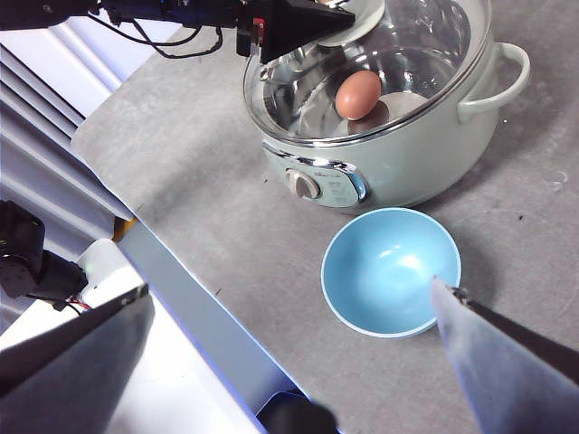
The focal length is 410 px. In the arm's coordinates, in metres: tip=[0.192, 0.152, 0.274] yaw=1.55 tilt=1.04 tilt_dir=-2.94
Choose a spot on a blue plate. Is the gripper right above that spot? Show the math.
Blue plate: pixel (390, 271)
Going straight down, the gripper lands at: (403, 426)
Gap right in the image ≈ 0.009 m (measured parallel to the ground, though from here the point appears left of the landing spot)
Gap up in the image ≈ 0.132 m
Image right, in the arm's axes = (cos(yaw), sin(yaw)) = (cos(1.55), sin(1.55)) = (0.021, 1.000)
Image up, in the arm's axes = (-sin(yaw), cos(yaw)) = (-1.000, 0.021)
Move = gap right × image right + gap up × image up = 0.009 × (0.021, 1.000) + 0.132 × (-1.000, 0.021) = (-0.132, 0.012) m
New position = tip + move = (0.192, 0.152) + (-0.132, 0.012) = (0.060, 0.164) m
Length of the move = √((-0.132)² + 0.012²) = 0.133 m
Lined up (within 0.02 m)? 0.133 ≥ 0.02, so no
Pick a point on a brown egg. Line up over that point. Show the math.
Brown egg: pixel (359, 94)
Going straight down, the gripper lands at: (403, 426)
Gap right in the image ≈ 0.011 m (measured parallel to the ground, though from here the point appears left of the landing spot)
Gap up in the image ≈ 0.298 m
Image right, in the arm's axes = (cos(yaw), sin(yaw)) = (cos(1.55), sin(1.55)) = (0.021, 1.000)
Image up, in the arm's axes = (-sin(yaw), cos(yaw)) = (-1.000, 0.021)
Move = gap right × image right + gap up × image up = 0.011 × (0.021, 1.000) + 0.298 × (-1.000, 0.021) = (-0.298, 0.017) m
New position = tip + move = (0.192, 0.152) + (-0.298, 0.017) = (-0.106, 0.169) m
Length of the move = √((-0.298)² + 0.017²) = 0.298 m
Lined up before the move (within 0.02 m)? 0.298 ≥ 0.02, so no
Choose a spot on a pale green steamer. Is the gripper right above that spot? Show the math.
Pale green steamer: pixel (412, 172)
Going straight down, the gripper lands at: (403, 426)
Gap right in the image ≈ 0.047 m
Gap up in the image ≈ 0.186 m
Image right, in the arm's axes = (cos(yaw), sin(yaw)) = (cos(1.55), sin(1.55)) = (0.021, 1.000)
Image up, in the arm's axes = (-sin(yaw), cos(yaw)) = (-1.000, 0.021)
Move = gap right × image right + gap up × image up = 0.047 × (0.021, 1.000) + 0.186 × (-1.000, 0.021) = (-0.185, 0.051) m
New position = tip + move = (0.192, 0.152) + (-0.185, 0.051) = (0.007, 0.203) m
Length of the move = √((-0.185)² + 0.051²) = 0.192 m
Lined up (within 0.02 m)? 0.192 ≥ 0.02, so no
